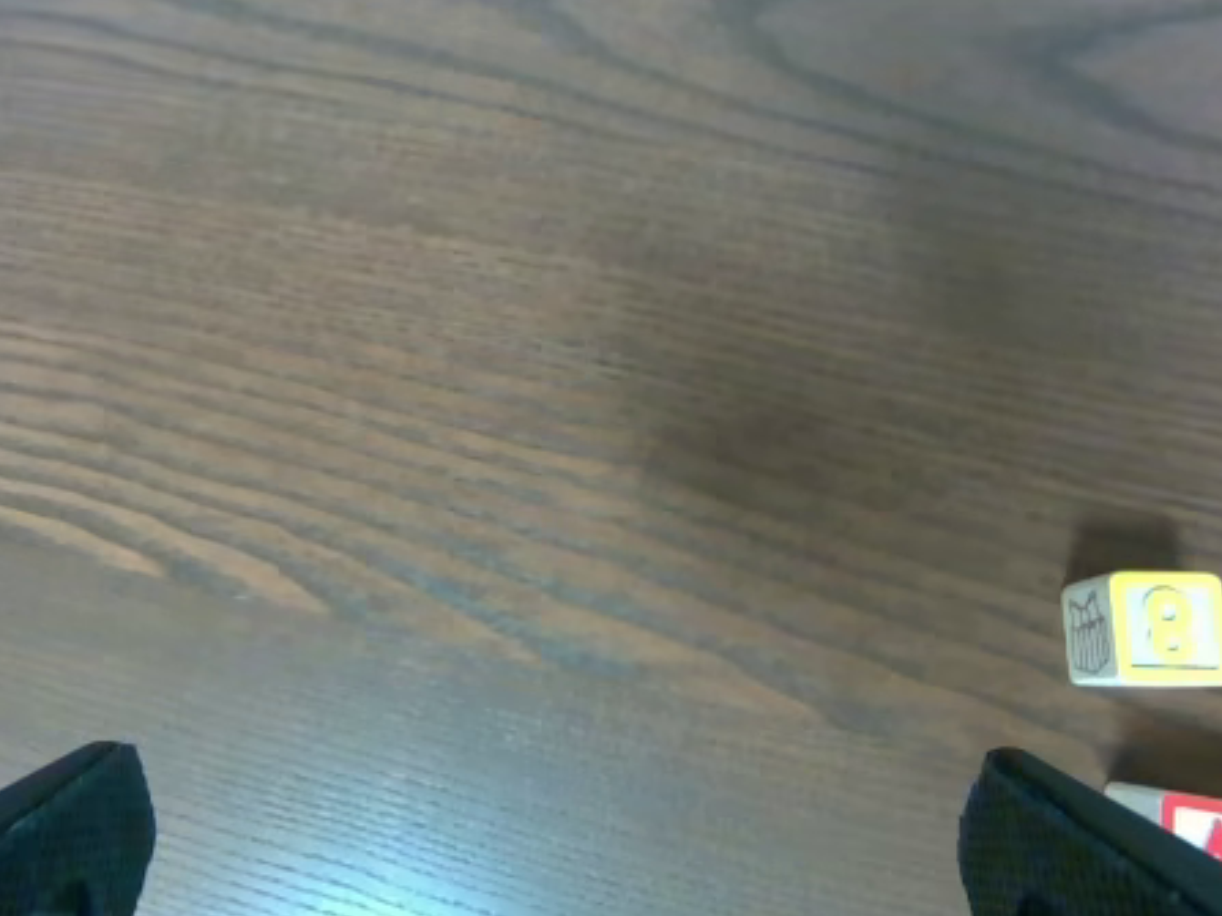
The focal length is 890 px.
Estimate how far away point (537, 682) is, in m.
0.282
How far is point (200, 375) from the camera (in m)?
0.320
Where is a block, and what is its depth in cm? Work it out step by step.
Position in the image: (1146, 616)
Endpoints: (1149, 572), (1149, 684)
Size in pixels = 684 - 572 = 112 px
True size ≈ 3.0 cm
Distance from the camera = focal length * true size / size in pixels = 890 * 3.0 / 112 = 23.8 cm
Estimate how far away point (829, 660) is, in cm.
27.4
